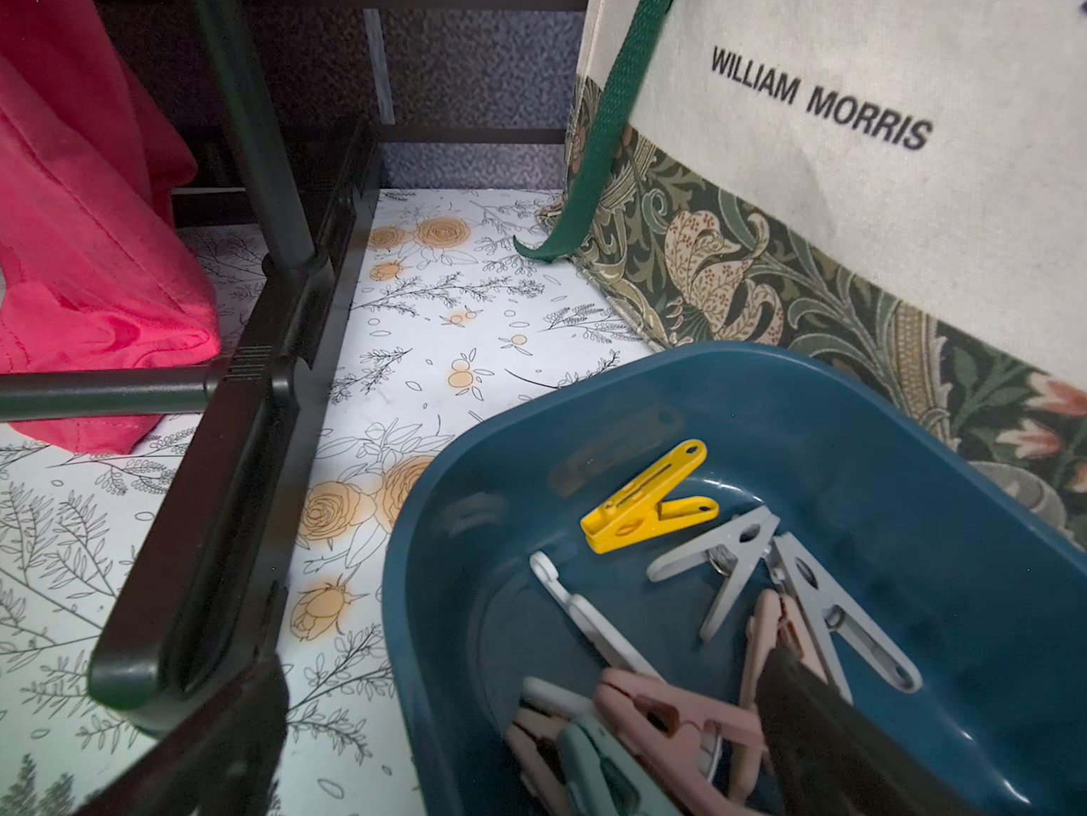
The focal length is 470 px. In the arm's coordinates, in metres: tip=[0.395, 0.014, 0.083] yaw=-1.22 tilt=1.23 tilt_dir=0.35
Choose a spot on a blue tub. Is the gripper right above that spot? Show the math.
Blue tub: at (1046, 719)
Where the gripper would land: (520, 744)
Offset right in the picture: about 0.138 m
Offset up in the picture: about 0.003 m
Picture right, in the arm's axes = (cos(yaw), sin(yaw)) = (cos(-1.22), sin(-1.22)) = (0.344, -0.939)
Picture up, in the arm's axes = (-sin(yaw), cos(yaw)) = (0.939, 0.344)
Move = offset right * picture right + offset up * picture up = 0.138 * (0.344, -0.939) + 0.003 * (0.939, 0.344) = (0.050, -0.129) m
Target = tip + move = (0.395, 0.014) + (0.050, -0.129) = (0.445, -0.115) m
Distance to move = sqrt(0.050^2 + (-0.129)^2) = 0.138 m
Lined up (within 0.02 m)? 0.138 >= 0.02, so no
